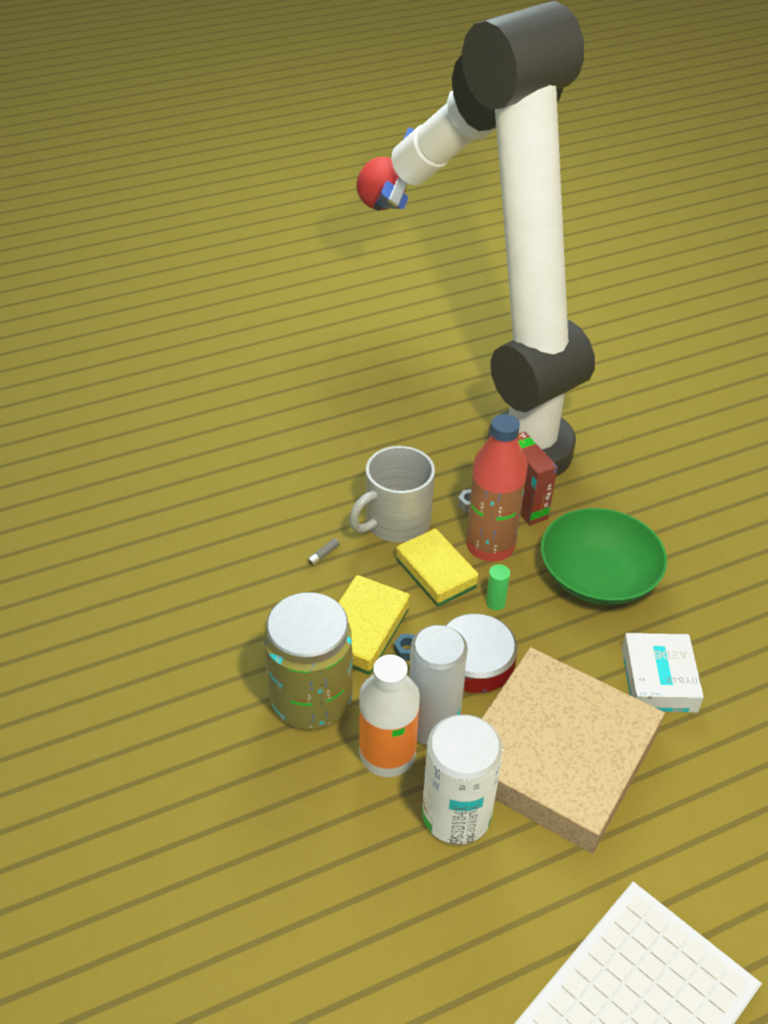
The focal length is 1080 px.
camera distance: the can at (x=438, y=675) less than the cylinder at (x=497, y=587)?
yes
Am I right that the spot at pixel (x=597, y=762) is closer to the camera than the sponge at (x=437, y=567), or not?
yes
what depth is the bottle at (x=497, y=492) at
No need to be exact.
1.18 meters
Tell me how far into the scene the spot at pixel (x=353, y=581) sits, measured from the camera. No need to be exact.
1.20 meters
Work out how far the spot at pixel (x=418, y=46) is from the camera's viewpoint. No need to be exact.
2.30 meters
Is the spot at pixel (x=607, y=361) in front of the spot at pixel (x=641, y=551), as seen from the camera?
no
So is the spot at pixel (x=540, y=405) further from the camera than 0.6 meters, would you say?
yes
